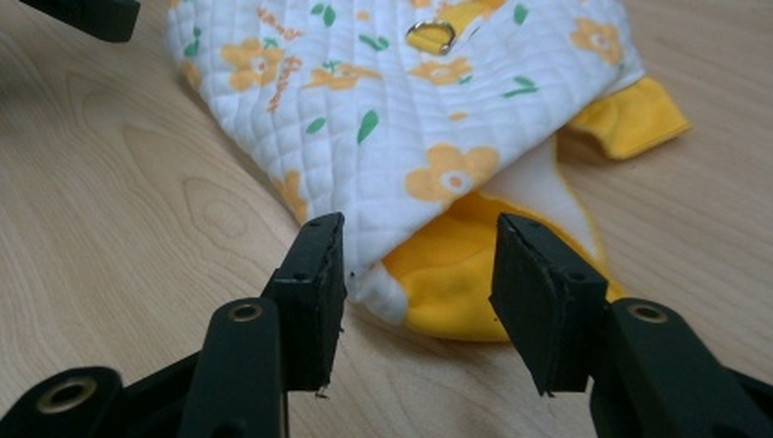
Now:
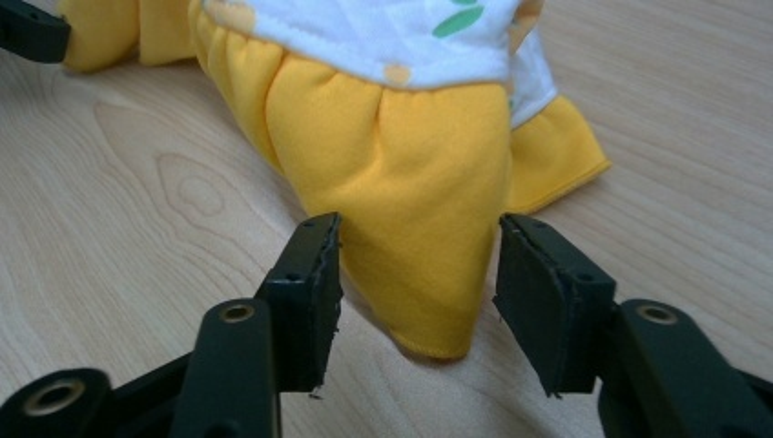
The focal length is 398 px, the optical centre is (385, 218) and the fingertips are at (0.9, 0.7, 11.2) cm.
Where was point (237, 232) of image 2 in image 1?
[259, 255]
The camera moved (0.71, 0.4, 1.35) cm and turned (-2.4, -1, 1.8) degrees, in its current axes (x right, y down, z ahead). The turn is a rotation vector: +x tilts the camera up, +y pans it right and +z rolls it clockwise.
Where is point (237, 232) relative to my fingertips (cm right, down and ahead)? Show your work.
In image 1: (259, 255)
Lens distortion: small
Corrected for the turn = (259, 255) rotated by (2.4, 1, -1.8) degrees = (268, 242)
Parallax in x = 268 - 237 = 31 px
Pixels from centre = 268 - 385 = -117 px
Depth = (focal length · move right - pixels from centre · move ahead) / parallax = (398 · 0.71 - (-117) · 1.35) / 31 = (282.58 - (-157.95)) / 31 = 440.53 / 31 = 14.2 cm
Right of the camera = (x - centre x) · depth / focal length = (237 - 385) · 14.2 / 398 = -5.3 cm
Down from the camera = (y - centre y) · depth / focal length = (232 - 218) · 14.2 / 398 = 0.5 cm
From the fingertips = (right, down, depth) - fingertips = (-5.3, 0.5, 14.2) - (0.9, 0.7, 11.2) = (-6.2, -0.2, 3.0) cm
Would closing now pinch that exact spot? no
